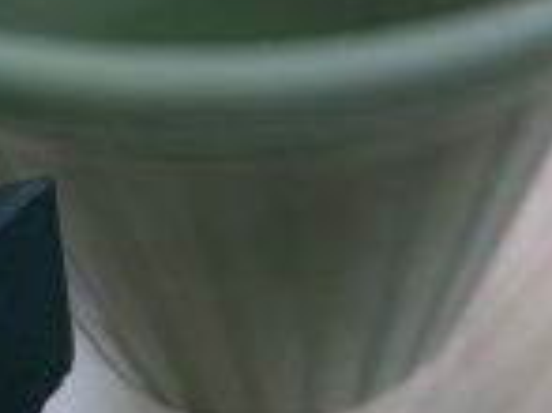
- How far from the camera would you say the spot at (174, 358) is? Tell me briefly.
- About 23.5 centimeters.
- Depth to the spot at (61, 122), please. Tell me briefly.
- The spot at (61, 122) sits about 12.7 centimeters away.
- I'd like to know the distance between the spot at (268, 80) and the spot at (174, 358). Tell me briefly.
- About 13.1 centimeters, straight-line.
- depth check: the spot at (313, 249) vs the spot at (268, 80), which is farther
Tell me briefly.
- The spot at (313, 249) is deeper.
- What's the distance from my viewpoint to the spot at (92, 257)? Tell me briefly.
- Somewhere near 19.0 centimeters.
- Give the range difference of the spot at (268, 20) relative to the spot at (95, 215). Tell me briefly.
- Something like 13.9 centimeters.
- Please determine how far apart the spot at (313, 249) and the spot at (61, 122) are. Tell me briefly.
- The distance is about 6.4 centimeters.
